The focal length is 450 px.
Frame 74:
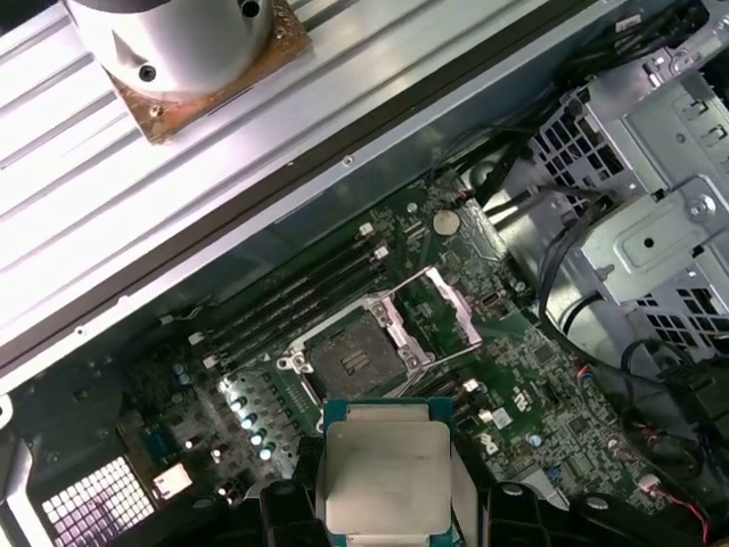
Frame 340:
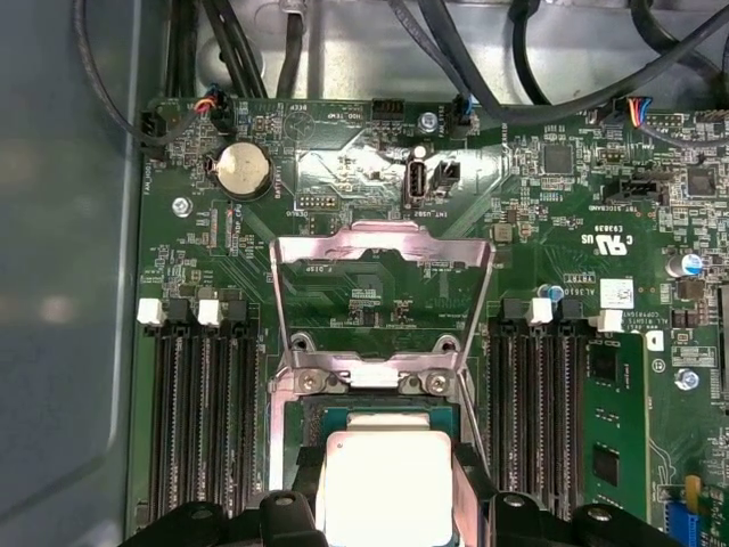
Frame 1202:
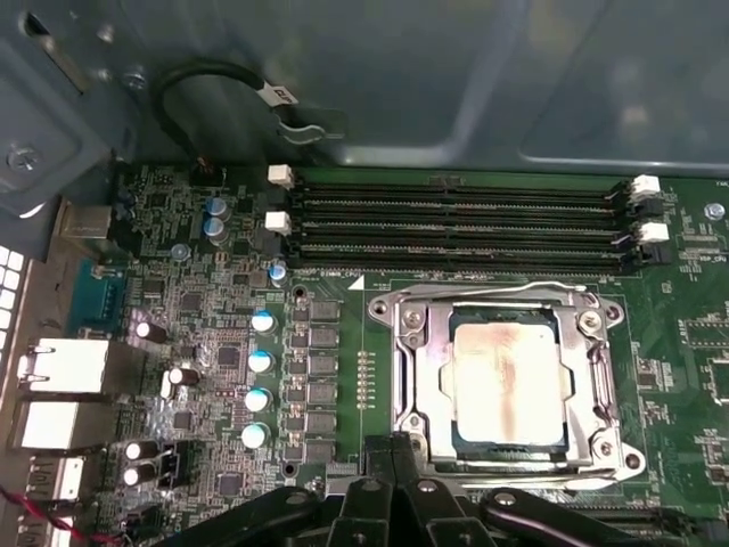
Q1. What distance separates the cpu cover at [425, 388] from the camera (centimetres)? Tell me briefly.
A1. 16.6 centimetres from the camera.

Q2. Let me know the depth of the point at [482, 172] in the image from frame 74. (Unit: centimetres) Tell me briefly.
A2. Close to 36.4 centimetres.

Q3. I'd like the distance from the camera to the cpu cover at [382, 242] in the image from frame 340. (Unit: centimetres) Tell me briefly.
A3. That's 12.0 centimetres.

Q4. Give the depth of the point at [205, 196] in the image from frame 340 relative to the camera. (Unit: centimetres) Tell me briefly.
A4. 17.4 centimetres or so.

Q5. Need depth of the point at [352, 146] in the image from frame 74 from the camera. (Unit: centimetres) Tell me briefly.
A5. It's about 19.6 centimetres away.

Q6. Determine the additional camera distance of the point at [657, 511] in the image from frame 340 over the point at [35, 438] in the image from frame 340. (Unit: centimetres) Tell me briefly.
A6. Approximately 4.8 centimetres.

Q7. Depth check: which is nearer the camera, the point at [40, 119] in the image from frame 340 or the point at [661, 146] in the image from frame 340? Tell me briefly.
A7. The point at [40, 119] in the image from frame 340 is nearer.

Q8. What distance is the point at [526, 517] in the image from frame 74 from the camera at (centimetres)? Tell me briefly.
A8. About 9.8 centimetres.

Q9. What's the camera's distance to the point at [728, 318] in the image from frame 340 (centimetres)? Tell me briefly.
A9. The depth is 17.2 centimetres.

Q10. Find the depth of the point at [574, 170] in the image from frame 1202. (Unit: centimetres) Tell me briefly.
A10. 19.8 centimetres or so.

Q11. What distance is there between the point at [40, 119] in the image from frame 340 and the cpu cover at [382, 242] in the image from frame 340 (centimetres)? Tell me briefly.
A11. About 9.8 centimetres apart.

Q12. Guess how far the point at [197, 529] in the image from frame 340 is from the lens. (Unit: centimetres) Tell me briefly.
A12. I'd say 9.4 centimetres.

